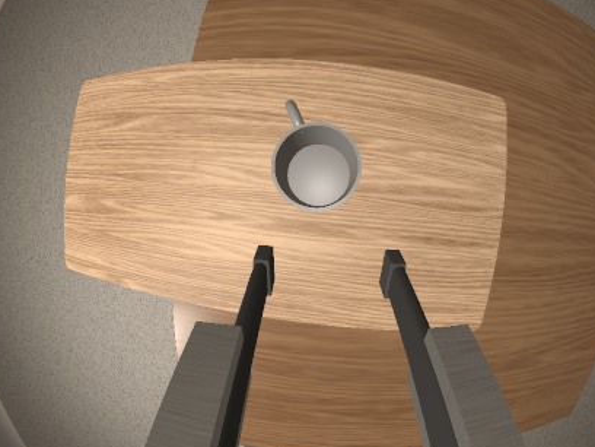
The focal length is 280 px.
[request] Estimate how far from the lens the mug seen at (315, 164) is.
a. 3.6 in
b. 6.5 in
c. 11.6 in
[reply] c
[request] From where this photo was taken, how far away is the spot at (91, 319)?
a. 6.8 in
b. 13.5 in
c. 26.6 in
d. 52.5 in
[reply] d
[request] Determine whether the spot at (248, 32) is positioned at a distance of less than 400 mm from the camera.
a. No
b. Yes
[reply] b
